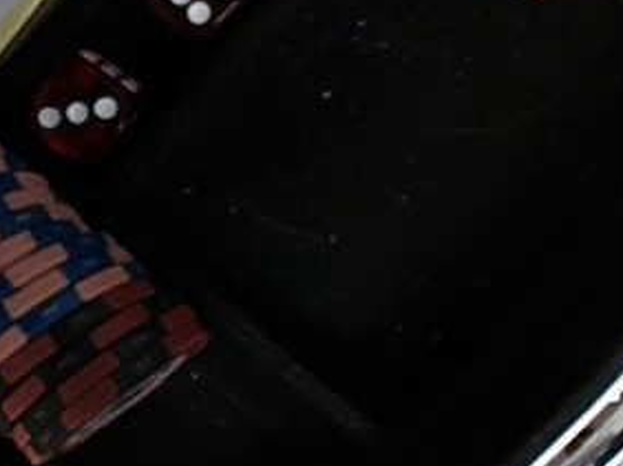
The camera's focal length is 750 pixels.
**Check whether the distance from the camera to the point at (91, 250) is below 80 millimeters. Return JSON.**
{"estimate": false}

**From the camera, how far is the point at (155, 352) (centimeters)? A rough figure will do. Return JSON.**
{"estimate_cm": 11}

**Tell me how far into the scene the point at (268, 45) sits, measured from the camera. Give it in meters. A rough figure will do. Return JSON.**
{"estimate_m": 0.13}

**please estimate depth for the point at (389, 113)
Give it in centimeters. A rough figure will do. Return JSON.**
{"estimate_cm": 14}

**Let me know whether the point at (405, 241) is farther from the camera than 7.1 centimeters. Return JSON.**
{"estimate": true}

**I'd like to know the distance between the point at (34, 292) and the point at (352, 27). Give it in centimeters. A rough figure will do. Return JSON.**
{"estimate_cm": 7}

